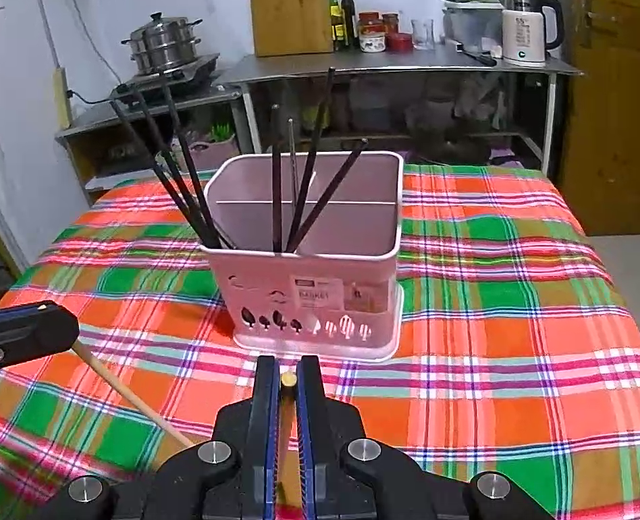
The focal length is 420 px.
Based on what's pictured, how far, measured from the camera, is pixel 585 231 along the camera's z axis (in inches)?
58.81

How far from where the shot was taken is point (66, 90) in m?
1.234

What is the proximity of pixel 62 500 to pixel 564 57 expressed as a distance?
161.6 centimetres

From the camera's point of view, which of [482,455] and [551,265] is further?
[551,265]

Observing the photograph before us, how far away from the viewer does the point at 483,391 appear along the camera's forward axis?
0.952 ft

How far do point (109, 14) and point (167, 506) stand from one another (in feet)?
6.443

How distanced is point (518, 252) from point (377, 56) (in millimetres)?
1108

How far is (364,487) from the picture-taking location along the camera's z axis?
0.237ft

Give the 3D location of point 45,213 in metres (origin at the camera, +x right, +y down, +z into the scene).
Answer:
(-0.996, -0.176, 1.273)

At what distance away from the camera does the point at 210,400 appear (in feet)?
1.032

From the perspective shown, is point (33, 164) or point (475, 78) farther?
point (475, 78)

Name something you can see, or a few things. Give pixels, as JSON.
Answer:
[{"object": "stick", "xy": [129, 395]}]

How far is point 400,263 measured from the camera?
416 mm

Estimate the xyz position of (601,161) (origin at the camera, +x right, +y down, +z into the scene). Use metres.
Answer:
(1.093, -0.377, 1.298)

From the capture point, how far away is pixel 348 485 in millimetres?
72

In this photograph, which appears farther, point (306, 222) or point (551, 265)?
point (551, 265)

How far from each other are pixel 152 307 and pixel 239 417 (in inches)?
13.58

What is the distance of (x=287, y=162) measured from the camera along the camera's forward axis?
1.116ft
